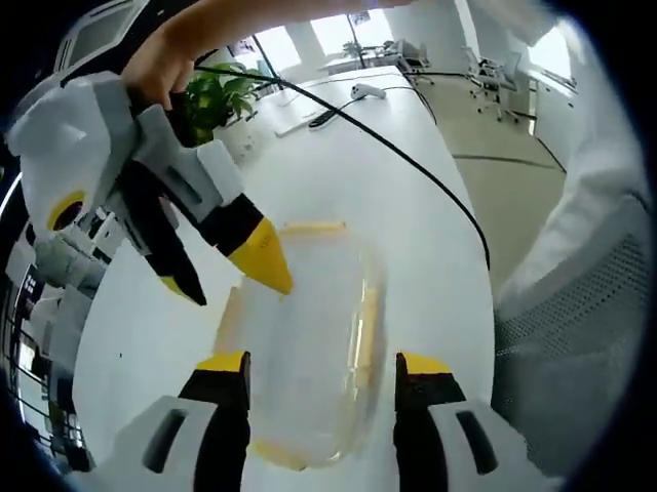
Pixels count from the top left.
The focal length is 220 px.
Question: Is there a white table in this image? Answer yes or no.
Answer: Yes.

